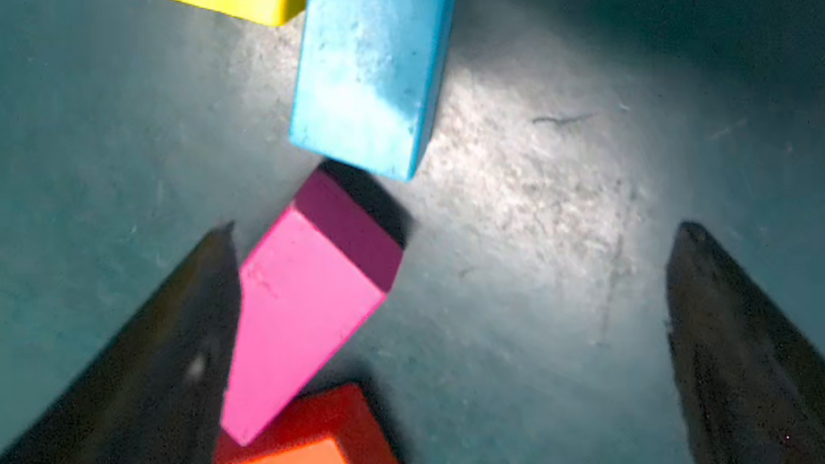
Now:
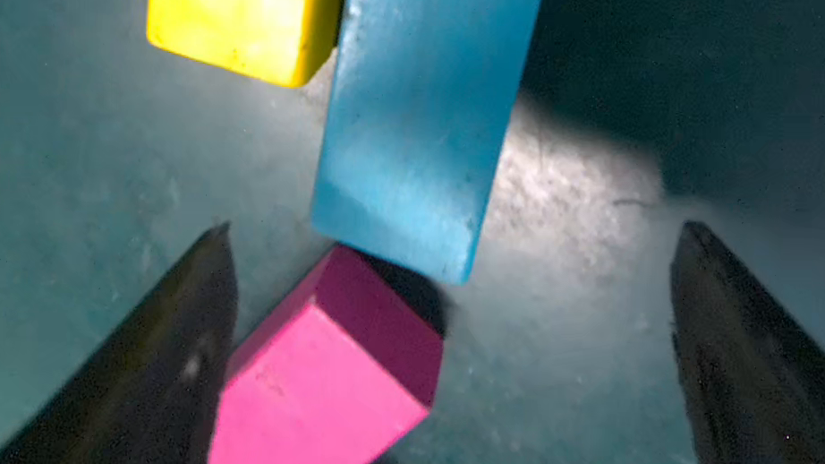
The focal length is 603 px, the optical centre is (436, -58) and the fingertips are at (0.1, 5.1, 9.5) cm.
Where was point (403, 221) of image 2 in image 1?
[360, 132]
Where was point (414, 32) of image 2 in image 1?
out of view
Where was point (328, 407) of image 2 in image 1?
[306, 294]
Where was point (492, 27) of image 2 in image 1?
out of view
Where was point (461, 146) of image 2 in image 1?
[402, 65]
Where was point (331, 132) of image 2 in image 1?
[304, 62]
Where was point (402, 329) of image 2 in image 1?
[365, 233]
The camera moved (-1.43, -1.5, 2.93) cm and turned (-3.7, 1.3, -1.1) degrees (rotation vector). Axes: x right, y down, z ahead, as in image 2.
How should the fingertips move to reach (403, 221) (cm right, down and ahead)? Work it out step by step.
In image 1: (360, 132)
Lens distortion: small
Without the rotation = (360, 132) rotated by (3.7, -1.3, 1.1) degrees = (344, 89)
Disparity in y = 89 − 221 = -132 px
Pixels from centre = 89 − (-58) = 147 px
Depth = (focal length × move down − pixels from centre × move ahead) ÷ disparity = (603 × (-1.5) − 147 × 2.93) ÷ (-132) = (-904.5 − 430.71) ÷ (-132) = -1335.21 ÷ (-132) = 10.1 cm
Right of the camera ≈ -0.6 cm
Down from the camera ≈ 4.4 cm
From the fingertips = (right, down, depth) − fingertips = (-0.6, 4.4, 10.1) − (0.1, 5.1, 9.5) = (-0.7, -0.7, 0.6) cm
Between the fingers? maybe
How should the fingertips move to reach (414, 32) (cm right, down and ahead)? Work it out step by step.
In image 1: out of view, so can't triangulate
Depth by eye ≈ 9.3 cm
Right of the camera = (x − centre x) × depth ÷ focal length = (414 − 436) × 9.3 ÷ 603 = -0.3 cm
Down from the camera = (y − centre y) × depth ÷ focal length = (32 − (-58)) × 9.3 ÷ 603 = 1.4 cm
From the fingertips = (right, down, depth) − fingertips = (-0.3, 1.4, 9.3) − (0.1, 5.1, 9.5) = (-0.4, -3.7, -0.2) cm
Between the fingers? no
